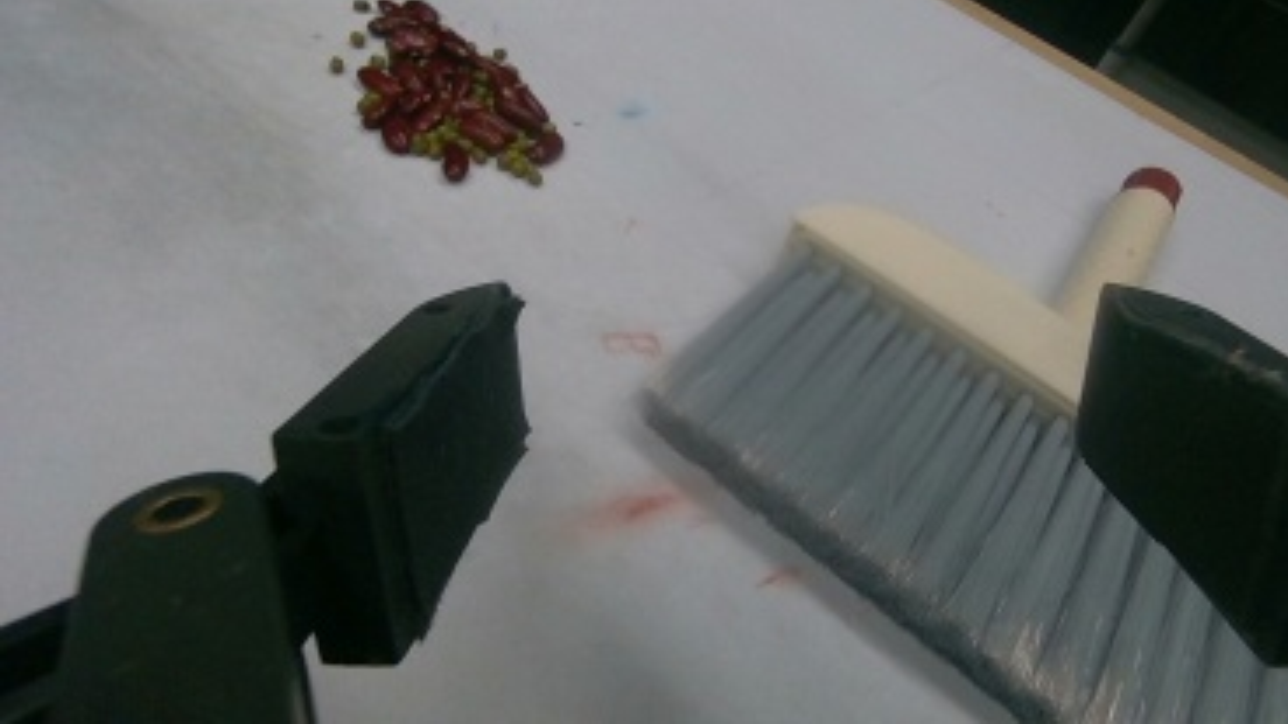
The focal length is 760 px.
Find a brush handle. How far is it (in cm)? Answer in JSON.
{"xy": [1121, 250], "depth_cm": 26.8}
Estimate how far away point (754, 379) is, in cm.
17.8
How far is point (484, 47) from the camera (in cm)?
26.0
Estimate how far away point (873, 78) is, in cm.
33.9
